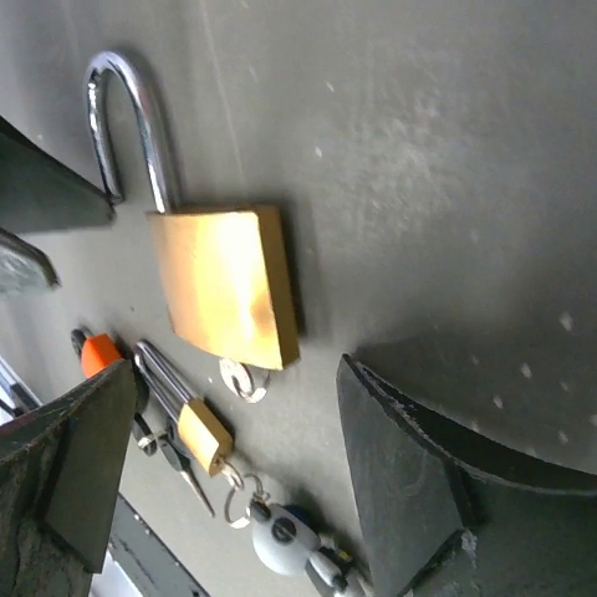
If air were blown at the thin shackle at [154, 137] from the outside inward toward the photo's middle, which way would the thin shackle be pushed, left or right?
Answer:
right
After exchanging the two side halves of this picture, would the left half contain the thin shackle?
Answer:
no
